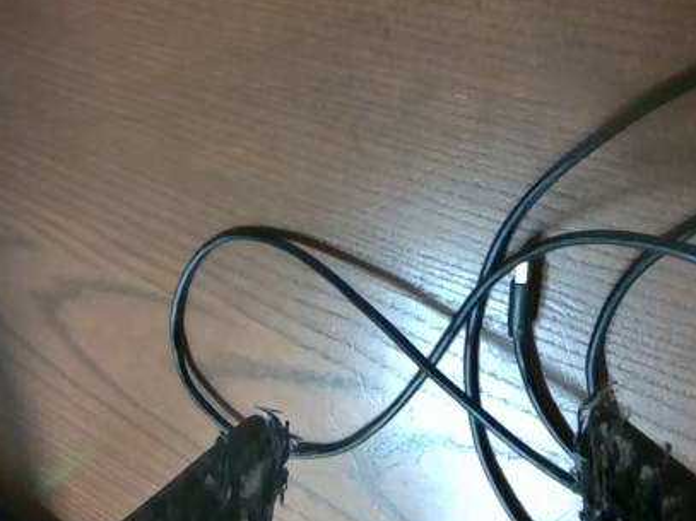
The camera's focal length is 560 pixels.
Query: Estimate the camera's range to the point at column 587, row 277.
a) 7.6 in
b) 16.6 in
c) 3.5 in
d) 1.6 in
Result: a
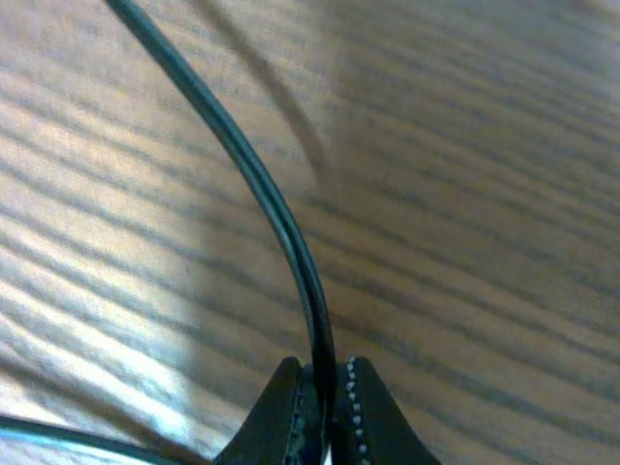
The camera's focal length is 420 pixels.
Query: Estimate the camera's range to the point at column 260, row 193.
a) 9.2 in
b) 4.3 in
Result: b
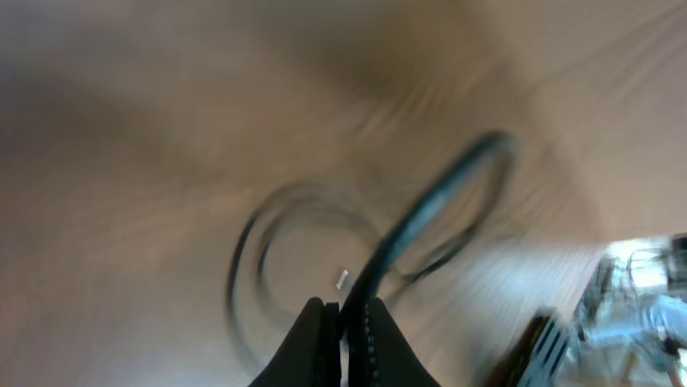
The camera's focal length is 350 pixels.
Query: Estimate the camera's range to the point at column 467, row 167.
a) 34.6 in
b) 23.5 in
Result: b
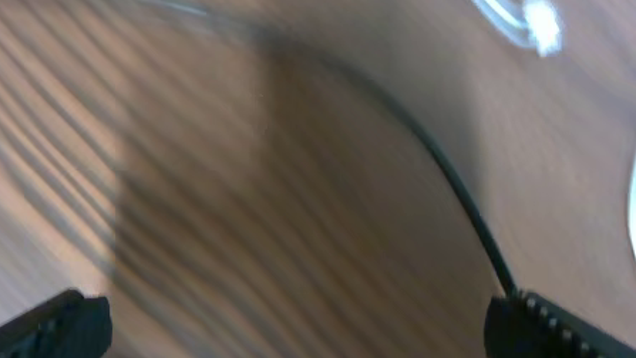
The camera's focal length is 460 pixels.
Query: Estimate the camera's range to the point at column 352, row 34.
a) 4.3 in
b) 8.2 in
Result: b
